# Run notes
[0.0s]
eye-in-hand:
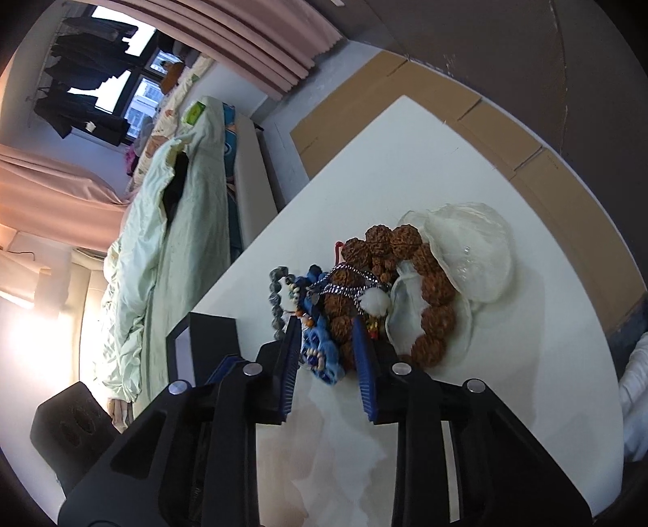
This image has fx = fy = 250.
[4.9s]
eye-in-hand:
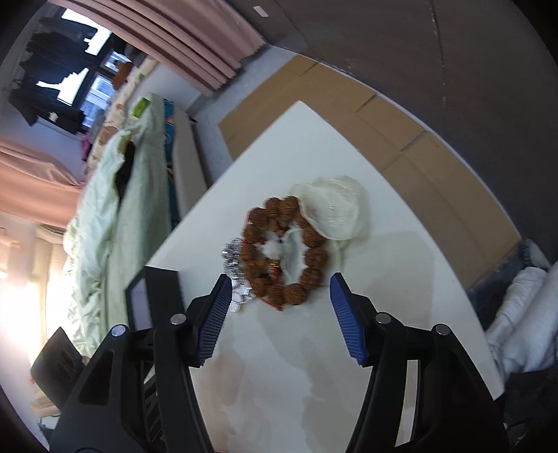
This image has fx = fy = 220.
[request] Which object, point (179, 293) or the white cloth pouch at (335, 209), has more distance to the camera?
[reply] point (179, 293)
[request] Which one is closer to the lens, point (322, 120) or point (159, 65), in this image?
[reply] point (322, 120)
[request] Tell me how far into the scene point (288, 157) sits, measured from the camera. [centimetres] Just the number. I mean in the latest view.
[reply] 22.7
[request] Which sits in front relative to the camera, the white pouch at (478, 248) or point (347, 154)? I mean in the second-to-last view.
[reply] white pouch at (478, 248)
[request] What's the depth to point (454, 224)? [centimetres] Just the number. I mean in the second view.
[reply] 44.3
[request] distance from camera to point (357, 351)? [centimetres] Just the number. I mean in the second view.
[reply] 6.2
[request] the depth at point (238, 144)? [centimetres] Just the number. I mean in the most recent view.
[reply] 105.1
